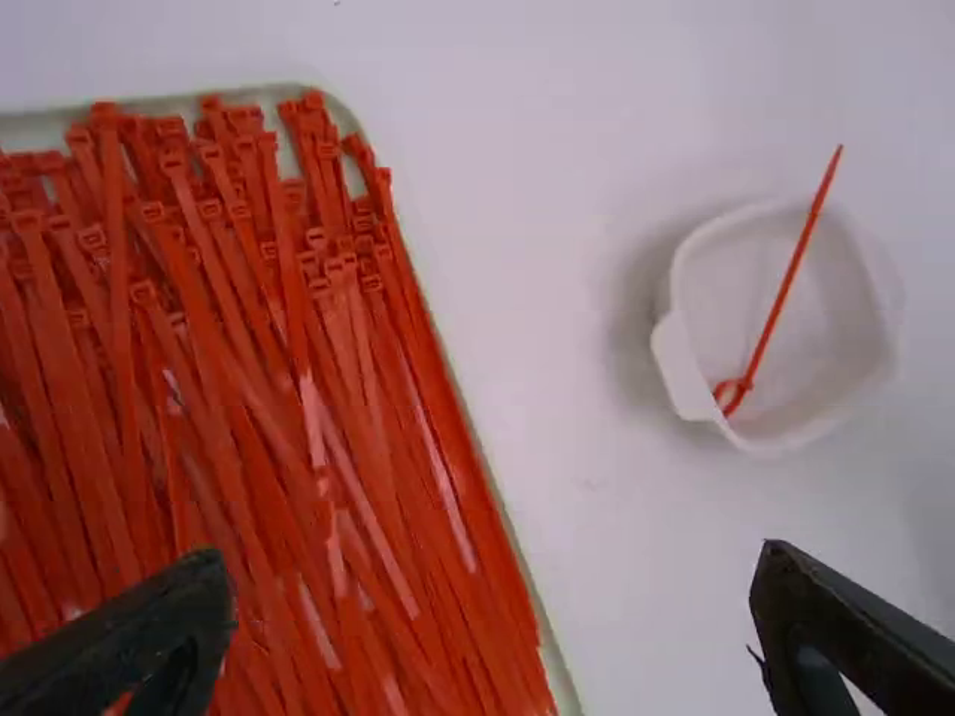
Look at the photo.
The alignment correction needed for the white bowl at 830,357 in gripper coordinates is 24.8 cm to the right and 10.9 cm down.
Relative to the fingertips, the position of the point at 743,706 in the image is lower.
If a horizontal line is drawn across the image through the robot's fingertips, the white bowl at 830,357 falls above it.
